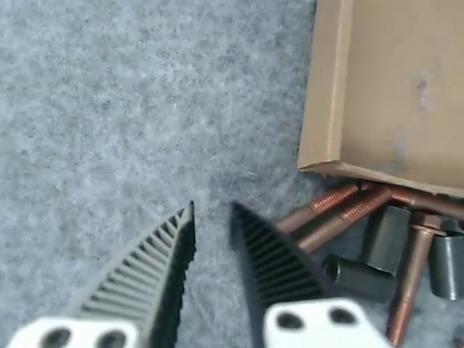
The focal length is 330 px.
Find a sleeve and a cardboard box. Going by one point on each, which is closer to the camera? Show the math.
Sleeve: at (448, 264), depth ~ 14.7 cm
Cardboard box: at (385, 86), depth ~ 17.1 cm
Comparison: 14.7 < 17.1
Closer to the camera: sleeve
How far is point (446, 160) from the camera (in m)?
0.171
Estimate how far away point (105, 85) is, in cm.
16.4
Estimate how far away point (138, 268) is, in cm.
9.3
